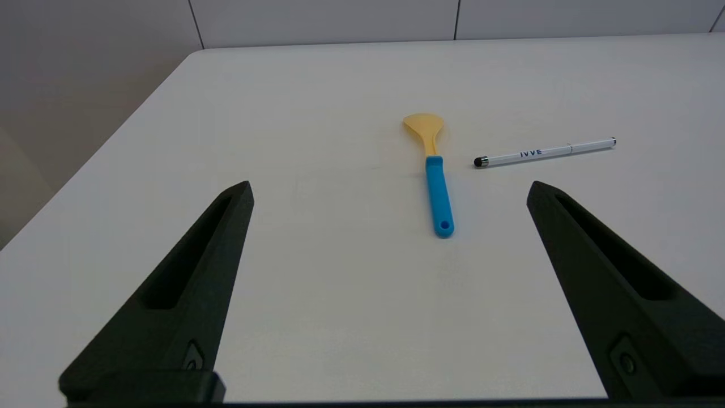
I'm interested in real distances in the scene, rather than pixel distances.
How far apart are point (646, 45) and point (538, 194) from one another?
61.5 centimetres

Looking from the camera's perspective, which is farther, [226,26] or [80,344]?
[226,26]

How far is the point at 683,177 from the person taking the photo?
304mm

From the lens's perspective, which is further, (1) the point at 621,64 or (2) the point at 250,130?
(1) the point at 621,64

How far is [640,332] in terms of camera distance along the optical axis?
7.0 cm

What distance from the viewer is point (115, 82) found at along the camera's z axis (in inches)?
24.79

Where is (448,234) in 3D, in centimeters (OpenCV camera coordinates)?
(5.7, 1.8, 26.0)

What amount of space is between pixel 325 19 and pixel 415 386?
1.793ft

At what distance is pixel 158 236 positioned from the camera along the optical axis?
0.271 metres

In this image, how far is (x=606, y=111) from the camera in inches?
15.53

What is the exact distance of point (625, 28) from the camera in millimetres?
575

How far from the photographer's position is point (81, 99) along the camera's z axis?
0.650m

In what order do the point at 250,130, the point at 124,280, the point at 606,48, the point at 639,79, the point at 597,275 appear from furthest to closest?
the point at 606,48
the point at 639,79
the point at 250,130
the point at 124,280
the point at 597,275

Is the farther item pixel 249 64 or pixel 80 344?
pixel 249 64

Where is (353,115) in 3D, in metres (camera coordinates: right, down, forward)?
(-0.016, -0.103, 0.404)

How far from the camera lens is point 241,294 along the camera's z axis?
23.0cm

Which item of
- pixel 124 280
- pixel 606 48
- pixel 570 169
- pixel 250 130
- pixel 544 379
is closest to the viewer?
pixel 544 379

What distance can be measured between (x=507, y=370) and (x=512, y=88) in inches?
14.18

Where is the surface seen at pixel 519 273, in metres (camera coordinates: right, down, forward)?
(0.098, 0.042, 0.235)

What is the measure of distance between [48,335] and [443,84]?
0.441 meters

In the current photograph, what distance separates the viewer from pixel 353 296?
0.226 meters

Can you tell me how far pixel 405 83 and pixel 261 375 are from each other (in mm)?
385

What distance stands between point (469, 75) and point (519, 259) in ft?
1.036
